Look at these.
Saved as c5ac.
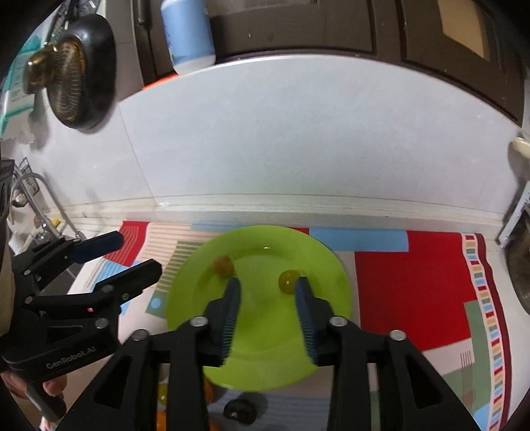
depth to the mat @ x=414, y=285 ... 8.5 inches
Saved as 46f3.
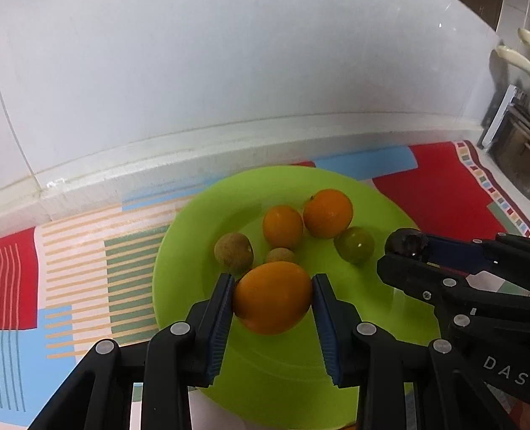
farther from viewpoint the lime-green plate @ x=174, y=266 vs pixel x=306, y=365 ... the lime-green plate @ x=174, y=266
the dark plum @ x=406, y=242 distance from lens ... 5.0 inches
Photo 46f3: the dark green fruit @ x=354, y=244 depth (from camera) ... 7.4 inches
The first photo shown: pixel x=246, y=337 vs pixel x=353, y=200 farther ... pixel x=353, y=200
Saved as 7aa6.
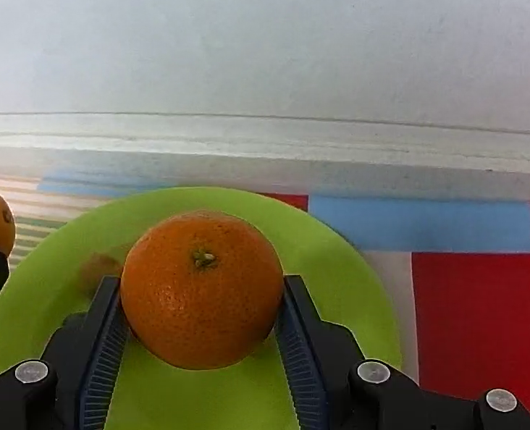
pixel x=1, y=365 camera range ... 7.8 inches
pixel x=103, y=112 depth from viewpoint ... 10.9 inches
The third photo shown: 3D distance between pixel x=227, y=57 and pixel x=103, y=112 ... 3.8 inches
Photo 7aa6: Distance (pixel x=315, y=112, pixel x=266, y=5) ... 2.9 inches
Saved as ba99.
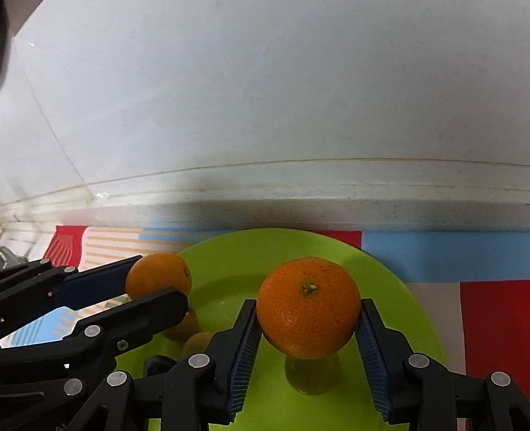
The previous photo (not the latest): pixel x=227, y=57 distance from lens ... 9.5 inches
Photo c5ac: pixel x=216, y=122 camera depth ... 8.9 inches
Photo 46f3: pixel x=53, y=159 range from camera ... 6.6 inches
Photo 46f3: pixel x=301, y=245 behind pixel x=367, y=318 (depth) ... 1.5 inches
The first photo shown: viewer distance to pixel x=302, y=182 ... 10.7 inches
